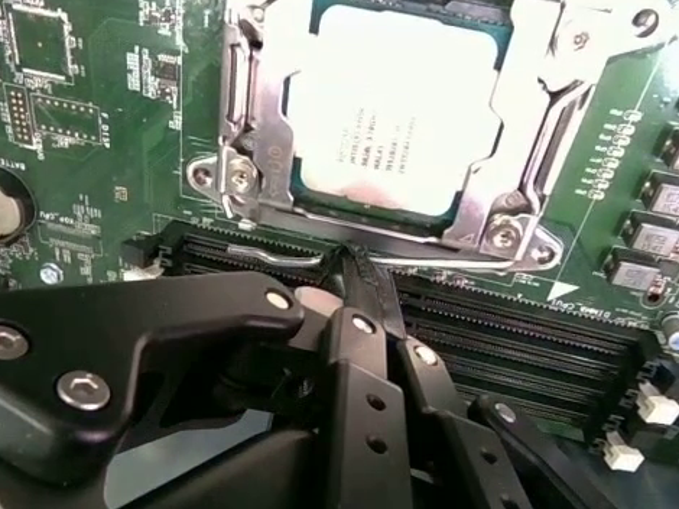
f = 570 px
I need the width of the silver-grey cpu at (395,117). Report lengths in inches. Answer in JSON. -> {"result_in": 1.9}
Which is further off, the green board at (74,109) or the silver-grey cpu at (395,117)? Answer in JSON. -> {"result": "green board"}
